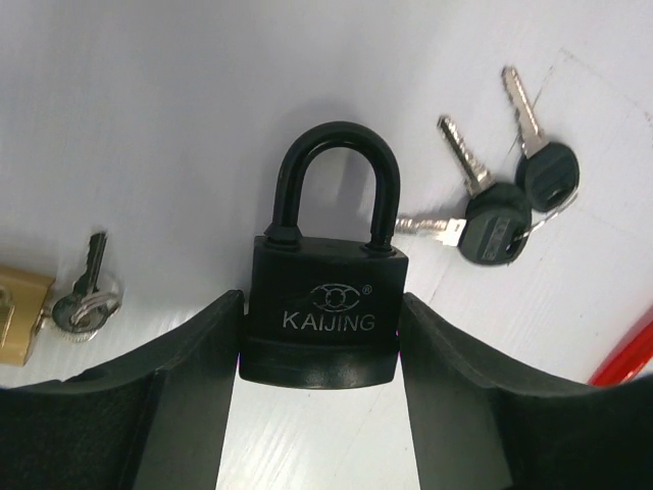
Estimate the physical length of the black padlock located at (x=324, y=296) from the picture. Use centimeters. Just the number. 8.5
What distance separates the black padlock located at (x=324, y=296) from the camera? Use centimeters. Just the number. 12.5
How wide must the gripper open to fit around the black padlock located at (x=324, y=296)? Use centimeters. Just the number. 5.0
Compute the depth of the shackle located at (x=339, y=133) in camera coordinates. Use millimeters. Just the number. 124
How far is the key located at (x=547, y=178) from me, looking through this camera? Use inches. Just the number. 6.3
